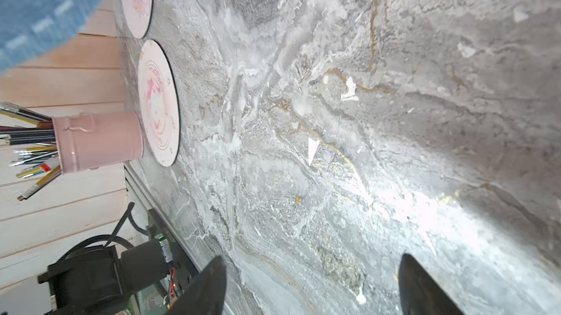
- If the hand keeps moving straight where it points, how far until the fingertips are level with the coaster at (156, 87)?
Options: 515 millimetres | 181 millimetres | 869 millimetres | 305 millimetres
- 305 millimetres
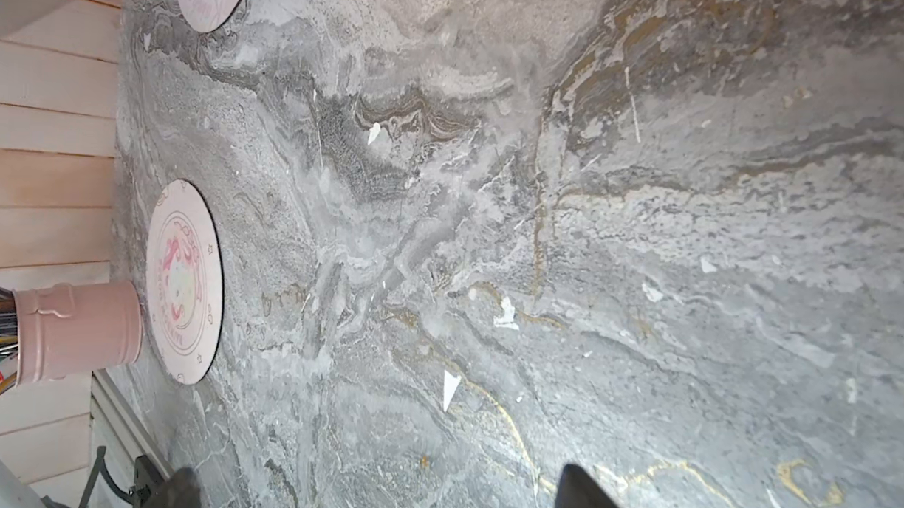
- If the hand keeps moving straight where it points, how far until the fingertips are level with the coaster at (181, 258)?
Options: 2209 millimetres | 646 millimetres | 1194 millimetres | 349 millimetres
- 349 millimetres
